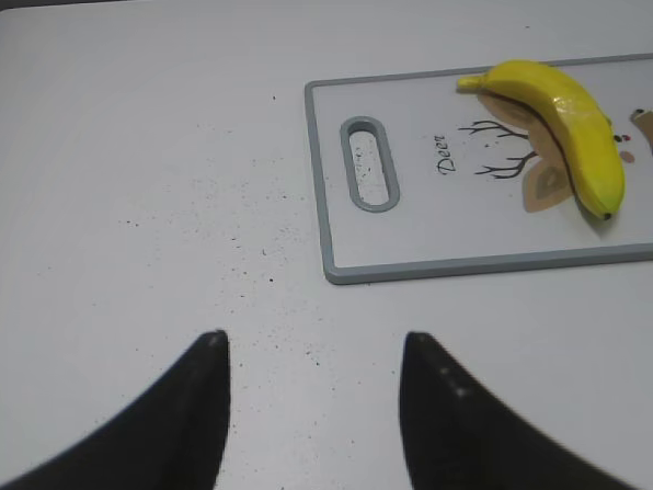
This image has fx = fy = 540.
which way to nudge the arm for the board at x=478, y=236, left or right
Confirmed: right.

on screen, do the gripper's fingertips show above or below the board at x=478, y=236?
The gripper's fingertips appear below the board at x=478, y=236 in the photo.

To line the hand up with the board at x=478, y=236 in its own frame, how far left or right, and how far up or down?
You'd move 4.8 inches to the right and 2.8 inches down.

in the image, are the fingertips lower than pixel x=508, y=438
No.

